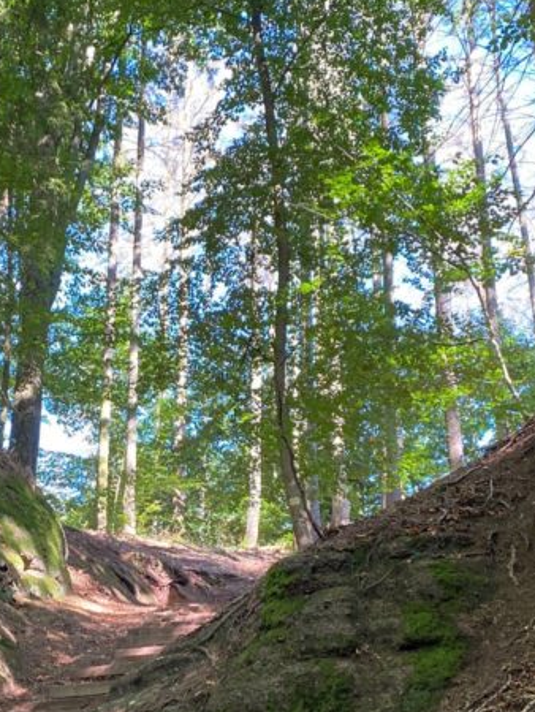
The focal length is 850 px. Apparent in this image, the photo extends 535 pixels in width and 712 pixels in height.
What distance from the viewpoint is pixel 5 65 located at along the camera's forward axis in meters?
16.2

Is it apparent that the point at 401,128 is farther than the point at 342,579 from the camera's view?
Yes

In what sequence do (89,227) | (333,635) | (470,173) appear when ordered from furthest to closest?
(89,227) → (470,173) → (333,635)

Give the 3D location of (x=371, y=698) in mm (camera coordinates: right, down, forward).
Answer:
(671, 2222, 5398)

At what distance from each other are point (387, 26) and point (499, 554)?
8819 millimetres

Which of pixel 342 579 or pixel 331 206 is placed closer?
pixel 342 579

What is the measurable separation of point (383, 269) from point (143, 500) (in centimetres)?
1589

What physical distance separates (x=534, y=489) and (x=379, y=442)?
701cm

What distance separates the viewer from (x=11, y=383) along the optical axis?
2046 cm

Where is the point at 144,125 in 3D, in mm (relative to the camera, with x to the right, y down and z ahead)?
(-4171, -7479, 29124)

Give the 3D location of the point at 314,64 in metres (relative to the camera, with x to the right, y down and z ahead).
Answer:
(0.55, -3.89, 12.46)

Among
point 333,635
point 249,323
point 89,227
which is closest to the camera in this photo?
point 333,635

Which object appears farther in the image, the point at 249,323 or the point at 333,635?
the point at 249,323

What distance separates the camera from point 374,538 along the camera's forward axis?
22.5 ft

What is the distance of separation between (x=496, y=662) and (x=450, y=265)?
25.9 feet

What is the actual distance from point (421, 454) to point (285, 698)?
16.8 meters

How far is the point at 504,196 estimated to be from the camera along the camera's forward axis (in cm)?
1181

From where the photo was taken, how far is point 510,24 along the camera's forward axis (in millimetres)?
9399

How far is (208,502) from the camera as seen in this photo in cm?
3115

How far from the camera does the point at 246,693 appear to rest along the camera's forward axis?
230 inches

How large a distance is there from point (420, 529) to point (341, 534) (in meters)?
0.89

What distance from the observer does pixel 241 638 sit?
23.6 ft

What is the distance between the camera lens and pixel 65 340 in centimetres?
1925
